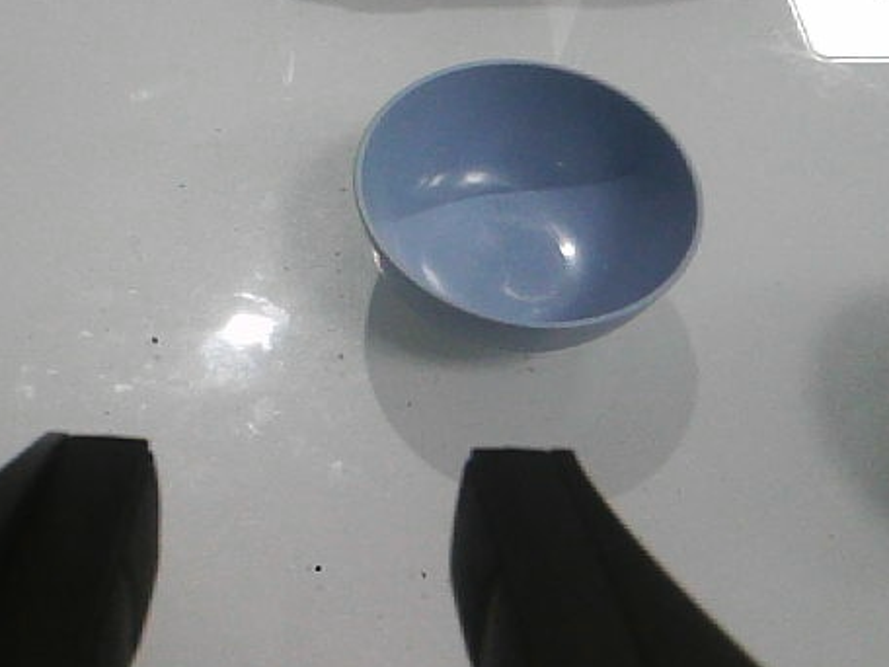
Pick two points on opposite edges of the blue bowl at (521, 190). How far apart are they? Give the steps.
Actual span: about 13.3 cm
Edge pixels: (376, 117), (678, 274)
Span in pixels = sqrt((678 - 376)^2 + (274 - 117)^2) = 340 px
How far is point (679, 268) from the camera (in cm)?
34.6
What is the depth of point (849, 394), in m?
0.384
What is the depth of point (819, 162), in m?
0.452
